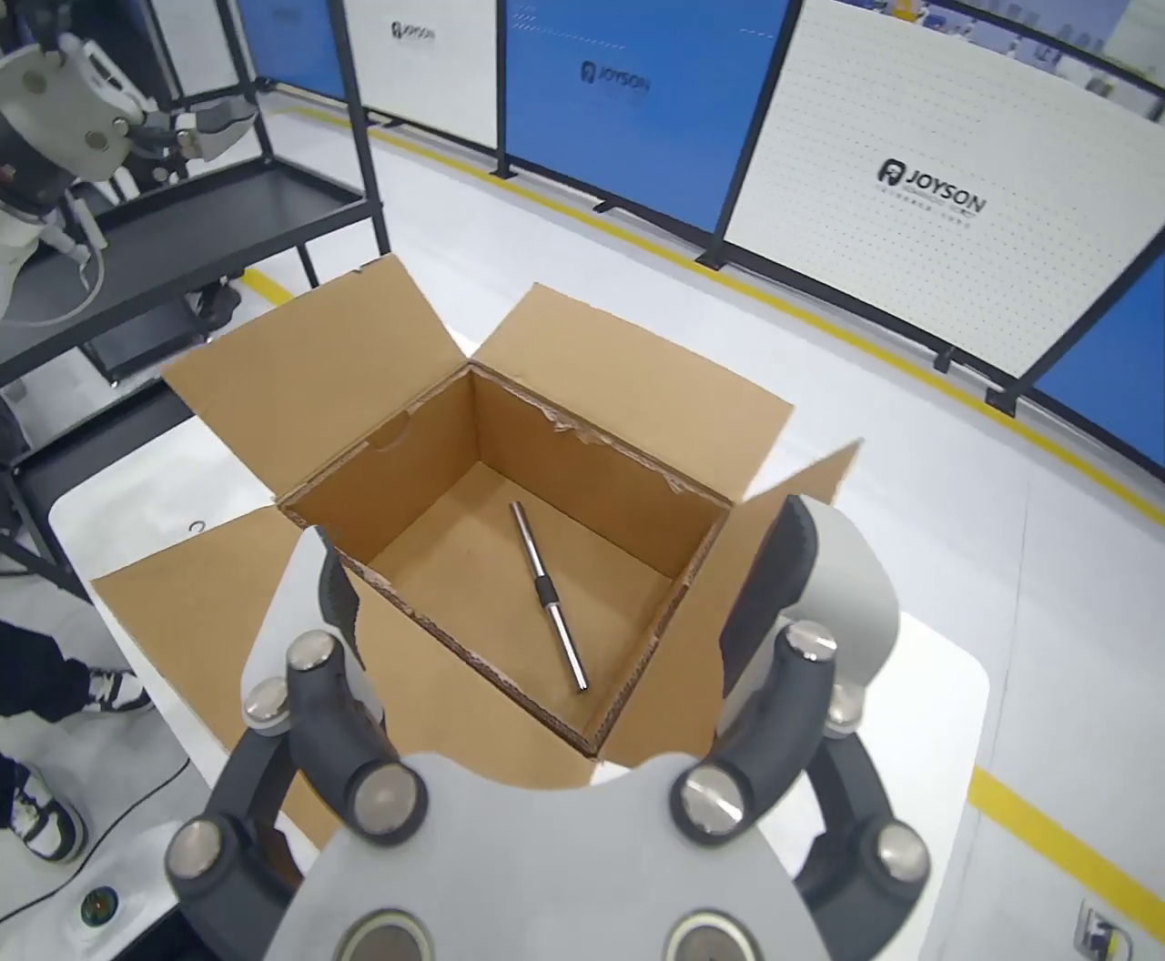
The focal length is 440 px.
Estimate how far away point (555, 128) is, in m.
2.154
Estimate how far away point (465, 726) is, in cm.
25.2
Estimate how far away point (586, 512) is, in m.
0.502
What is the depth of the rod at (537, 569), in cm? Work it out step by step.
Real size ≈ 21.0 cm
Edge pixels: (513, 502), (583, 691)
Size in the image = √((583 − 513)² + (691 − 502)²) = 202 px
Distance = focal length × real size / size in the image = 440 × 21.0 / 202 = 45.7 cm
